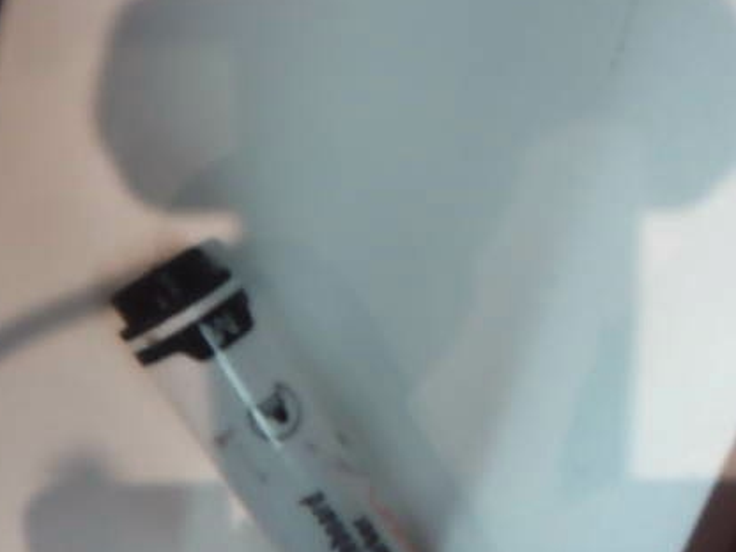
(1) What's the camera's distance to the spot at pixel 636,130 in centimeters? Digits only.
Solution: 10.2
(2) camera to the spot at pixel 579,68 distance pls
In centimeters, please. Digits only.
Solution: 10.1
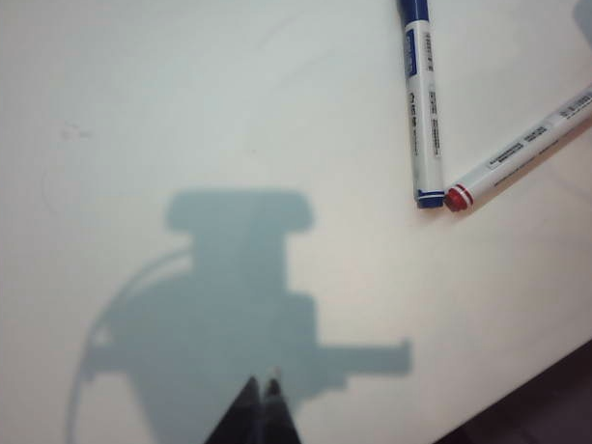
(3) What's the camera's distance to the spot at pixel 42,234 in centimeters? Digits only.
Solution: 28.3
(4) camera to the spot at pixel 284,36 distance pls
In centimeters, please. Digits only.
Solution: 28.2
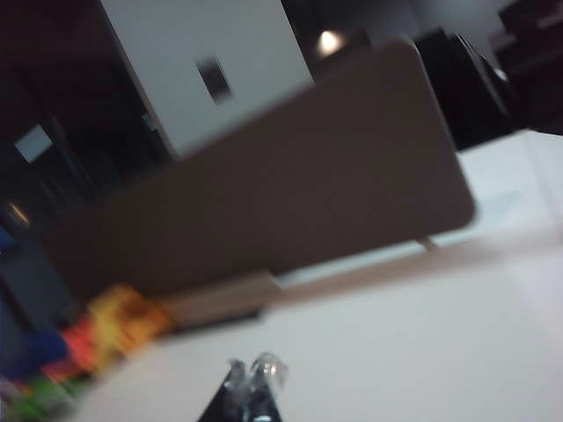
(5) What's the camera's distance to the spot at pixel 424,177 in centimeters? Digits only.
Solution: 66.7
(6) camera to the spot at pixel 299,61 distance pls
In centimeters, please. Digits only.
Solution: 271.3
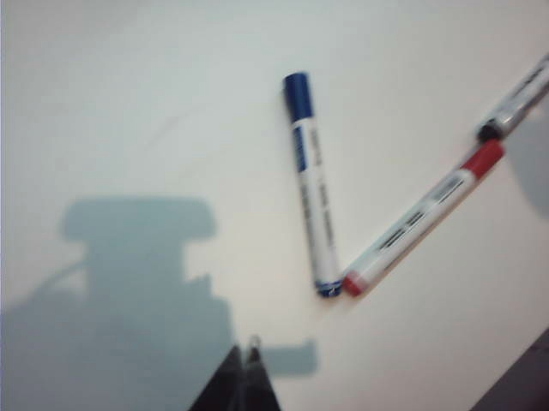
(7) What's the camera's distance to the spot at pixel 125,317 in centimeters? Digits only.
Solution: 23.3
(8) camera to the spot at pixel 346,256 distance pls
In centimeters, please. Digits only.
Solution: 25.7
